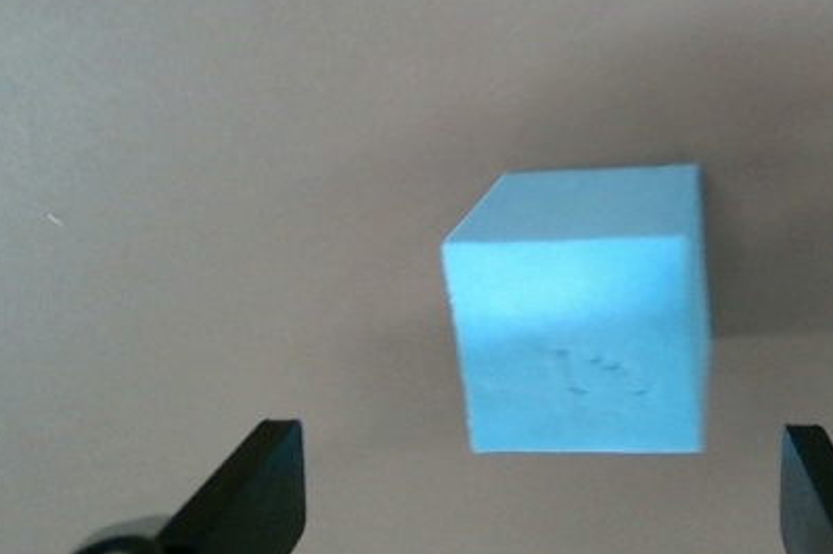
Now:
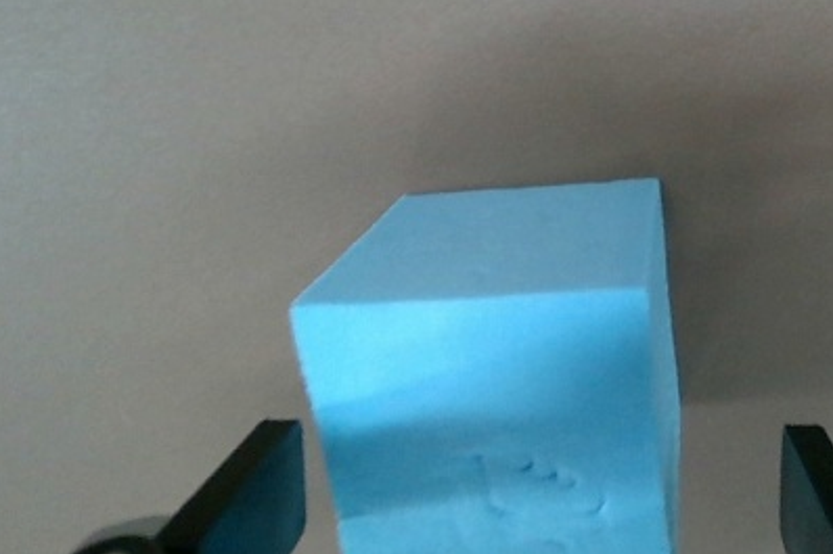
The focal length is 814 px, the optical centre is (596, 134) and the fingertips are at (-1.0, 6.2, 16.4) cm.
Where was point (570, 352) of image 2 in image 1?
[632, 280]
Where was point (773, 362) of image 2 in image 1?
[787, 306]
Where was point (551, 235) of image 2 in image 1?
[617, 201]
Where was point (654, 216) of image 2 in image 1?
[694, 190]
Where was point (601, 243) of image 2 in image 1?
[654, 207]
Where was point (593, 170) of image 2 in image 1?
[648, 157]
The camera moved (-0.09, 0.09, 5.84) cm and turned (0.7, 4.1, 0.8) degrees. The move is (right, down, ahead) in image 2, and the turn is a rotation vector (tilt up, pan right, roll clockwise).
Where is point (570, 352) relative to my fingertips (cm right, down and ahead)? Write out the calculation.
In image 1: (632, 280)
Lens distortion: small
With the camera's turn undone = (632, 280) rotated by (-0.7, -4.1, -0.8) degrees = (576, 290)
Shift in y = 290 - 352 = -62 px
Pixels from centre = 290 - 134 = 156 px
Depth = (focal length × move down - pixels from centre × move ahead) / shift = (814 × 0.09 - 156 × 5.84) / (-62) = (73.26 - 911.04) / (-62) = -837.78 / (-62) = 13.5 cm
Right of the camera = (x - centre x) × depth / focal length = (570 - 596) × 13.5 / 814 = -0.4 cm
Down from the camera = (y - centre y) × depth / focal length = (352 - 134) × 13.5 / 814 = 3.6 cm
From the fingertips = (right, down, depth) - fingertips = (-0.4, 3.6, 13.5) - (-1.0, 6.2, 16.4) = (0.6, -2.6, -2.9) cm
Between the fingers? no
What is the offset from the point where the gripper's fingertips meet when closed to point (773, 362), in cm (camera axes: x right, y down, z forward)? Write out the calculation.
In image 1: (787, 306)
Lens distortion: small
With the camera's turn undone = (787, 306) rotated by (-0.7, -4.1, -0.8) degrees = (729, 312)
Shift in y = 312 - 362 = -50 px
Pixels from centre = 312 - 134 = 178 px
Depth = (focal length × move down - pixels from centre × move ahead) / shift = (814 × 0.09 - 178 × 5.84) / (-50) = (73.26 - 1039.52) / (-50) = -966.26 / (-50) = 19.3 cm
Right of the camera = (x - centre x) × depth / focal length = (773 - 596) × 19.3 / 814 = 4.2 cm
Down from the camera = (y - centre y) × depth / focal length = (362 - 134) × 19.3 / 814 = 5.4 cm
From the fingertips = (right, down, depth) - fingertips = (4.2, 5.4, 19.3) - (-1.0, 6.2, 16.4) = (5.2, -0.8, 2.9) cm
Between the fingers? no
